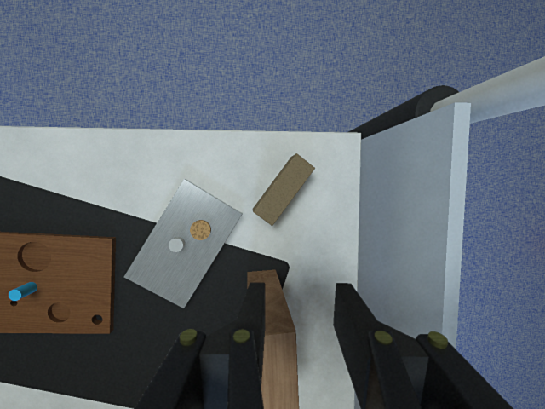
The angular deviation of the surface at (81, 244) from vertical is 90°.
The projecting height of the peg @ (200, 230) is 0.6 cm.
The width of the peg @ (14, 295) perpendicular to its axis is 1.5 cm.
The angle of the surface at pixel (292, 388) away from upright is 90°.
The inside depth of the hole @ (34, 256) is 0.7 cm.
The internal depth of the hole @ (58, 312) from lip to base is 0.8 cm.
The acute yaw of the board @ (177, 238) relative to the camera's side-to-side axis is 58°.
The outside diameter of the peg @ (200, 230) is 2.9 cm.
